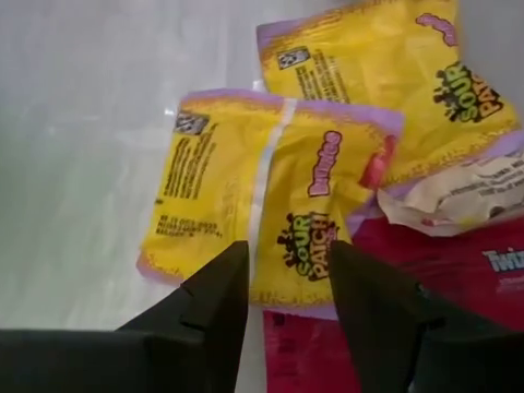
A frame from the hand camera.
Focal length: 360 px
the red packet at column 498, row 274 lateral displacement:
Right 6.3 cm
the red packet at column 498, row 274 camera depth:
10.8 cm
